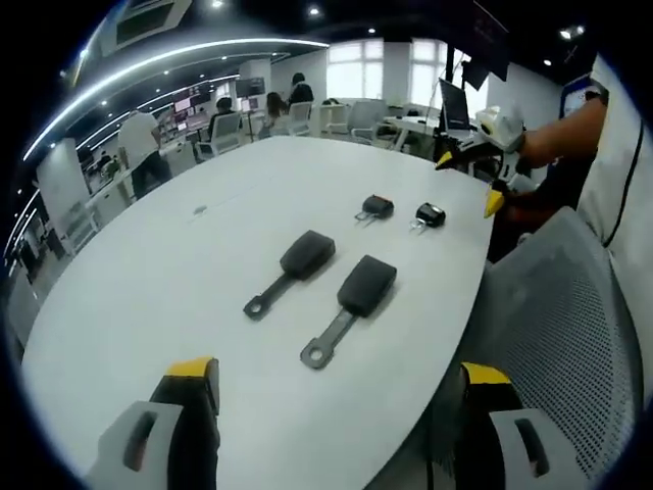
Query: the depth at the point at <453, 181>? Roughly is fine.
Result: Around 56 cm.
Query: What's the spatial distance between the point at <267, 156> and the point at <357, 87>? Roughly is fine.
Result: roughly 409 cm
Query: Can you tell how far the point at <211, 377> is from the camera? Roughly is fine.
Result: I'd estimate 8 cm.
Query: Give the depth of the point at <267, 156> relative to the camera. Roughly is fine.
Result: I'd estimate 70 cm.
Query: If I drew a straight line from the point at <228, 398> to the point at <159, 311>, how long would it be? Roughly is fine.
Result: About 17 cm apart.
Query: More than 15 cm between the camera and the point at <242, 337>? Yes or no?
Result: Yes.
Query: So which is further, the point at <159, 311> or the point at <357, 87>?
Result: The point at <357, 87> is farther.
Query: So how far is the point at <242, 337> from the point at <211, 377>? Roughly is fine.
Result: 16 cm
